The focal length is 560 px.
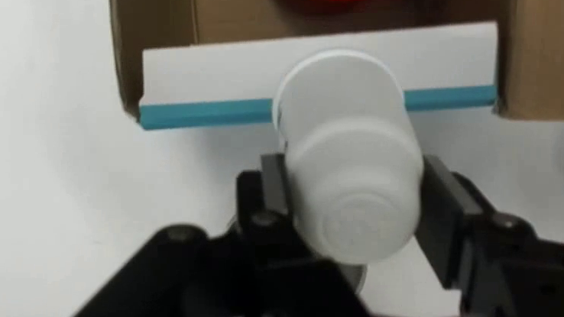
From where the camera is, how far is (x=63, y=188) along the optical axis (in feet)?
1.424

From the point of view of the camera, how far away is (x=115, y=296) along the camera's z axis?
3.87 inches

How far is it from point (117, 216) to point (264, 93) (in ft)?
0.855

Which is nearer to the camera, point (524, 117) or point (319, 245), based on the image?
point (319, 245)

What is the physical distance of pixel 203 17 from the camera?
378mm

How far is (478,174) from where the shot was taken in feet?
1.323

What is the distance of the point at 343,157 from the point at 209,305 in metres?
0.053

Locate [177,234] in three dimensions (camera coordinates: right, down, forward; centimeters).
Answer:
(-2.2, 1.6, 11.5)

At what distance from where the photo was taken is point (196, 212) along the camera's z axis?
43.0 cm

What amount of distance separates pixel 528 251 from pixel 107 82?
13.42 inches

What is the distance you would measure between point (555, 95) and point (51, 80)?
0.337 m

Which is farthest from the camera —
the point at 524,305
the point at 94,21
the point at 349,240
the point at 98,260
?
the point at 98,260

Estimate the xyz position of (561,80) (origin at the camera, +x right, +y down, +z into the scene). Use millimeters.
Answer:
(99, -28, 206)

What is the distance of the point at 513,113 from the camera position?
0.216 metres

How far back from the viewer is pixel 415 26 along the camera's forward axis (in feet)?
1.210

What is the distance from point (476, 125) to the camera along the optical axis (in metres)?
0.392

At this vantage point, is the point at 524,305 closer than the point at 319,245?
Yes
